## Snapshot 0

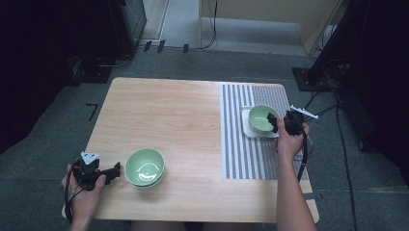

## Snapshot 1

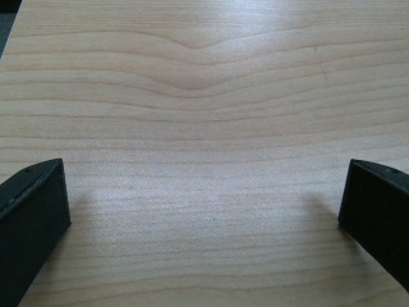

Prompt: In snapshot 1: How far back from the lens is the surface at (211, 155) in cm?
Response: In camera coordinates, the surface at (211, 155) has a depth of 10.7 centimetres.

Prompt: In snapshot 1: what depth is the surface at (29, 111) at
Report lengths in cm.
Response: The distance between the lens and the surface at (29, 111) is 10.8 centimetres.

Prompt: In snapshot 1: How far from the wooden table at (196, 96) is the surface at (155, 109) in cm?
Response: distance from the surface at (155, 109) to the wooden table at (196, 96) is roughly 1.8 centimetres

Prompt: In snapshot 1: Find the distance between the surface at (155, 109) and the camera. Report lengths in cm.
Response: The surface at (155, 109) appears at a camera distance of 11.4 centimetres.

